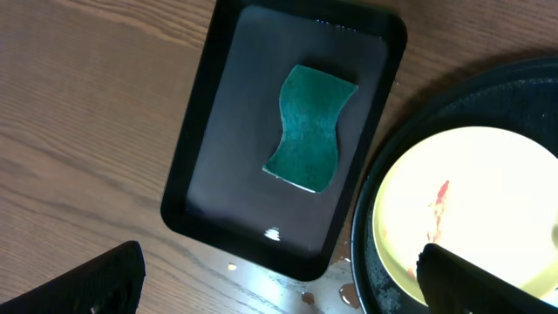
How many cm is the teal sponge from the camera along each axis? The axes are x right, y down, z forward; give signed x, y, z. -> [3.5, -6.4, 28.0]
